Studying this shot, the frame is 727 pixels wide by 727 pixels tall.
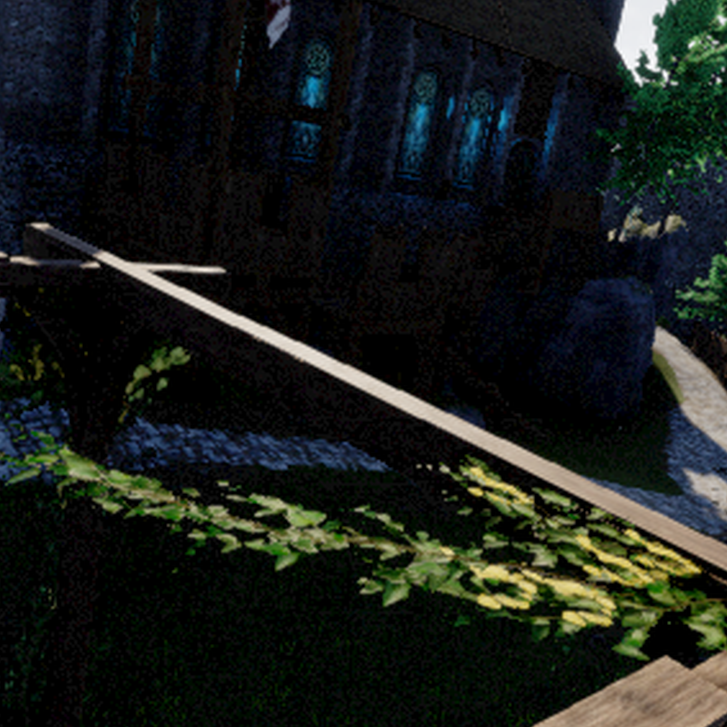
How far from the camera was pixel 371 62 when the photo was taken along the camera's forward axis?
27.5 meters

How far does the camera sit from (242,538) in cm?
1526

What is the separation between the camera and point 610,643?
17.5m

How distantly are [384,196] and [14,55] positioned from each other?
42.9 ft

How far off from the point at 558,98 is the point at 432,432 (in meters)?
32.6

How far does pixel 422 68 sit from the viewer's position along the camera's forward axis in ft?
94.8

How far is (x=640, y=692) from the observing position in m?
2.30

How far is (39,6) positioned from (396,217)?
13.6 metres

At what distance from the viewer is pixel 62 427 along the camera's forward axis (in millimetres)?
15774

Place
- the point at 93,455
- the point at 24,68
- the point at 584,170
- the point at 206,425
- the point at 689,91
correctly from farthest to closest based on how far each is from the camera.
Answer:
1. the point at 584,170
2. the point at 689,91
3. the point at 24,68
4. the point at 206,425
5. the point at 93,455

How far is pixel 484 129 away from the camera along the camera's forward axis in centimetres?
3210

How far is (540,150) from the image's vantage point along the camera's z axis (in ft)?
113

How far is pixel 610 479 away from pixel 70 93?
65.9ft

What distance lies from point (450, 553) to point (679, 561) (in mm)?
1140

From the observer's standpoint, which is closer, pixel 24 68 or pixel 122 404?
pixel 122 404

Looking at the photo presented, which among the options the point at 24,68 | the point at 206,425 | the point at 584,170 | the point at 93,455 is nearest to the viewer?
the point at 93,455

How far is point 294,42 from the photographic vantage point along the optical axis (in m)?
24.8

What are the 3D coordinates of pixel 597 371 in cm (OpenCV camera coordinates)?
(966, 30, 3415)

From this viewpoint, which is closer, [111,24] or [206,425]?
[206,425]

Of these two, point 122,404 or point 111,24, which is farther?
point 111,24

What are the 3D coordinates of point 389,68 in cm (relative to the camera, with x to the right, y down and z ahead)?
(87, -1014, 2804)

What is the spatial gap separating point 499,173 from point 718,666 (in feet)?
104

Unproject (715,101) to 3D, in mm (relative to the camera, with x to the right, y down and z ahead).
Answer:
(16098, -12015, 37688)
